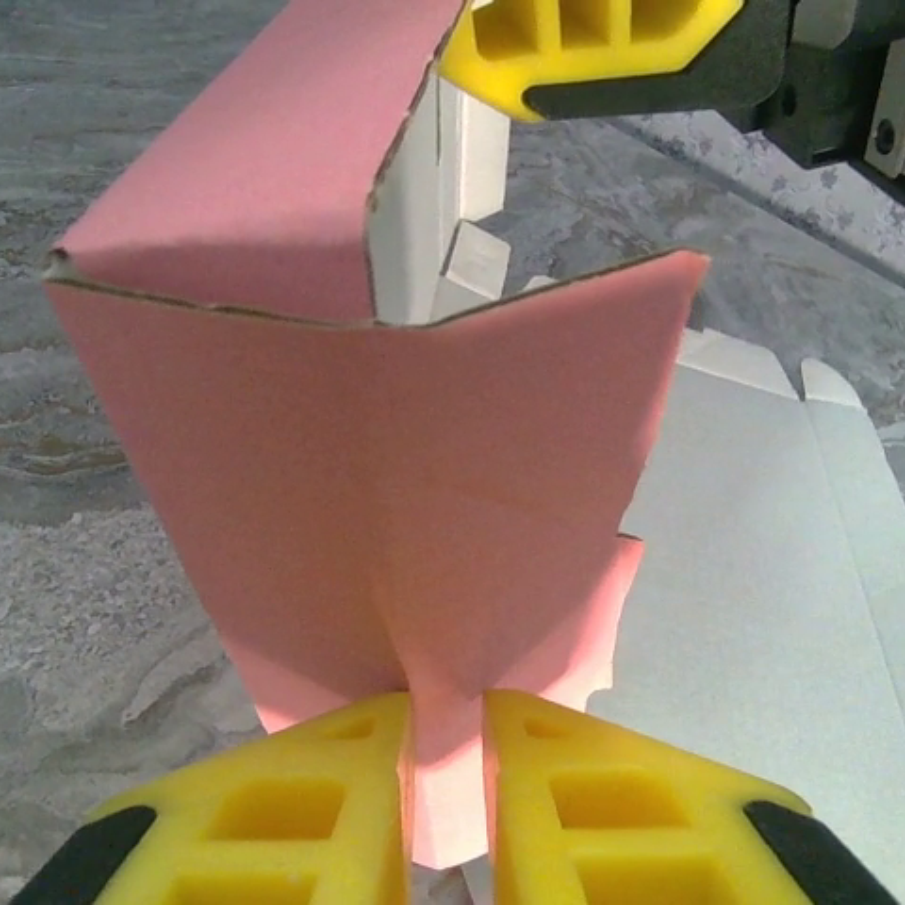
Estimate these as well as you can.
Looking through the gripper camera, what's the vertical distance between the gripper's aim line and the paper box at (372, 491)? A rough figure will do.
Offset is 41 mm up.
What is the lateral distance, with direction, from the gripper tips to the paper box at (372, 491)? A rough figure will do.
Probably 7 mm left.
